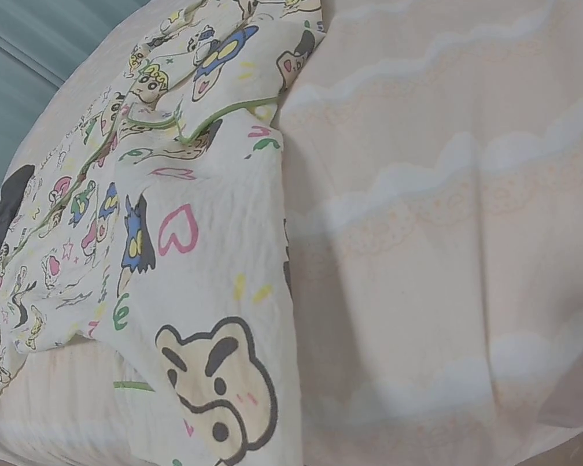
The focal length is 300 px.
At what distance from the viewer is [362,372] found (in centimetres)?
9.4

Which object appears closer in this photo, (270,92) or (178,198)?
(178,198)

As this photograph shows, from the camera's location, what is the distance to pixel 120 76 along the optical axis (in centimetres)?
40.5

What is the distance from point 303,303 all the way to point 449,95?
0.115 metres

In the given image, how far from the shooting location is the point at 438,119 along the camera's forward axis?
0.409 feet

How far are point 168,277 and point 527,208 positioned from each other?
0.128 m

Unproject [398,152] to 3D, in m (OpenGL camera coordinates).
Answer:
(0.044, 0.035, -0.125)

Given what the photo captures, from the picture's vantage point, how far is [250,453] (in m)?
0.056

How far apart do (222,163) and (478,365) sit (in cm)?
12.4

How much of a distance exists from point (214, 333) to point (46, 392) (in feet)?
0.788

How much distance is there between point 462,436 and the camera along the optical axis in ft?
0.258

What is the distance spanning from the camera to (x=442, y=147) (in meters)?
0.117

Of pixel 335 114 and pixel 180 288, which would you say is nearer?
pixel 180 288

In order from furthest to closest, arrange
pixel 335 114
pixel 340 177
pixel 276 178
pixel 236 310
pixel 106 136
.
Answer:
pixel 106 136, pixel 335 114, pixel 340 177, pixel 276 178, pixel 236 310

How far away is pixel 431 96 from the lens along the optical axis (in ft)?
0.435

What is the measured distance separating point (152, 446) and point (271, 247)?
104mm

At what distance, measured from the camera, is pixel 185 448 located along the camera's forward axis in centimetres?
9.1

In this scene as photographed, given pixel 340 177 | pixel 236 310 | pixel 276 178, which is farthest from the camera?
pixel 340 177

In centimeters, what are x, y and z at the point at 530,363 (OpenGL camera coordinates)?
(7.8, -3.7, -7.4)

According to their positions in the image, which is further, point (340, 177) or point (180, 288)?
point (340, 177)

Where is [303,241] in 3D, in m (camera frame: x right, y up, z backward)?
(0.005, -0.003, -0.122)

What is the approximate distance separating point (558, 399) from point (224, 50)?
0.246 meters

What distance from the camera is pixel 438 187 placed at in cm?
11.0
